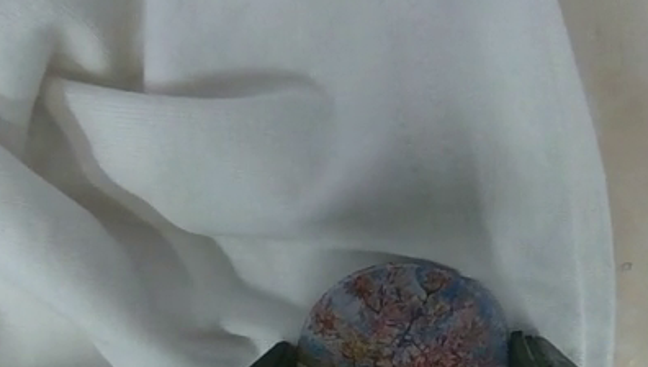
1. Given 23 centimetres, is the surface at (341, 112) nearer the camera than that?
Yep.
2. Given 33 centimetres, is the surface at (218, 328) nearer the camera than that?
Yep.
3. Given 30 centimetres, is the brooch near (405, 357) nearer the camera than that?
Yep.
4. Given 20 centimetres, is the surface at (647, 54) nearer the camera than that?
Yep.
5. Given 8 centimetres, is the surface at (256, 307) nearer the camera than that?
Nope.
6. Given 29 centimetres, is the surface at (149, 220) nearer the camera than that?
Yep.
